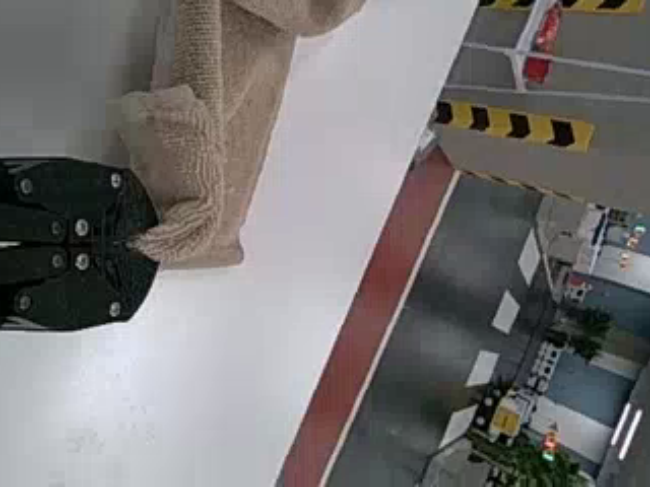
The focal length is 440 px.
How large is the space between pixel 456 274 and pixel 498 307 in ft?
8.814

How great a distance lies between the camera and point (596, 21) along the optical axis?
2028 millimetres

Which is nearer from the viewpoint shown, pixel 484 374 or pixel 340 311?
pixel 340 311

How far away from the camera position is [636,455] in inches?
358.90

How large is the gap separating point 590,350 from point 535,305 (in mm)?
5193

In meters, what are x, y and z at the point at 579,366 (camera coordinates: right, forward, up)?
(7.766, 13.709, -3.755)

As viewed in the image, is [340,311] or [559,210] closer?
[340,311]

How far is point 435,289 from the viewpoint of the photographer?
11.940ft

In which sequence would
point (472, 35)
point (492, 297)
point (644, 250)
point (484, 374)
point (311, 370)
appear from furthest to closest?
point (644, 250) → point (484, 374) → point (492, 297) → point (472, 35) → point (311, 370)

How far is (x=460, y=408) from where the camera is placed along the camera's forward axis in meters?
6.555

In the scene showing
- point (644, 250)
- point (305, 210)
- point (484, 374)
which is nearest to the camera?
point (305, 210)

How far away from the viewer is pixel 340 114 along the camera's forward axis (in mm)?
438

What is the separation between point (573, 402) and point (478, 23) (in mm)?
14490

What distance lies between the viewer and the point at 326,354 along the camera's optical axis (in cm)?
56.8

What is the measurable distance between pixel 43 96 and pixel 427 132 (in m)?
2.111

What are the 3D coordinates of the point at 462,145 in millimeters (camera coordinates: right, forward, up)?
(778, 2540, 562)

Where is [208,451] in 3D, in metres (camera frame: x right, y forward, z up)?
(-0.116, 0.432, -0.207)

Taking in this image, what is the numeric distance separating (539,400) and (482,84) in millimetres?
14346

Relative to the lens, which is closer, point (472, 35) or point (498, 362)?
point (472, 35)

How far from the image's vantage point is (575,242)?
7622mm

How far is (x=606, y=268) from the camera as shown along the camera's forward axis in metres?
12.699

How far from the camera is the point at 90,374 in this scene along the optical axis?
0.974ft

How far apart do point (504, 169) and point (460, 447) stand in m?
6.077
